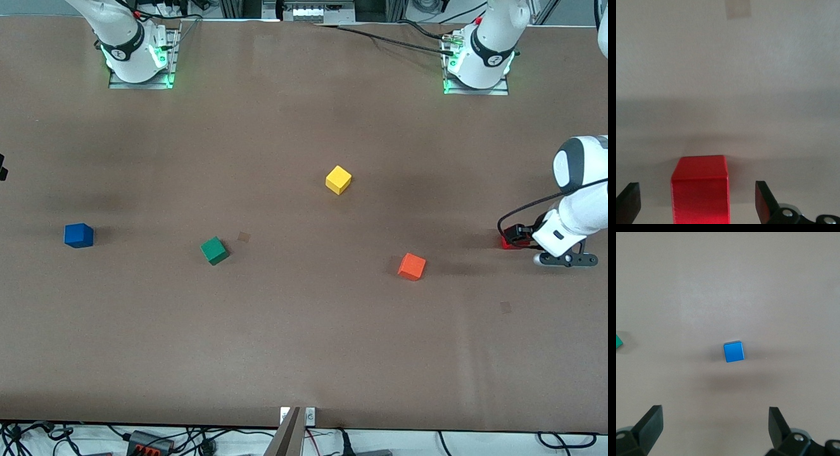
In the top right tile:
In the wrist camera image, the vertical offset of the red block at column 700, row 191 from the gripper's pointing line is 0.3 centimetres down.
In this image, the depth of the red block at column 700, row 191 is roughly 16.1 centimetres.
